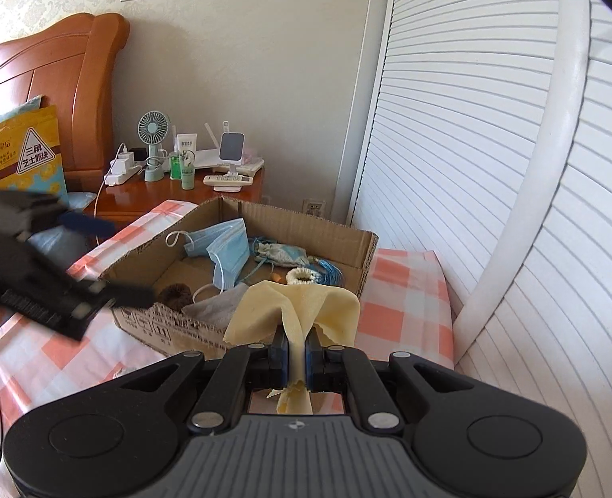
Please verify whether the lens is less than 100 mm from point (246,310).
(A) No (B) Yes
(A)
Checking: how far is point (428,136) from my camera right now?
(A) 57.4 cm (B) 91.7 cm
(A)
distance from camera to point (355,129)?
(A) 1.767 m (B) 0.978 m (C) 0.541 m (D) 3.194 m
(B)
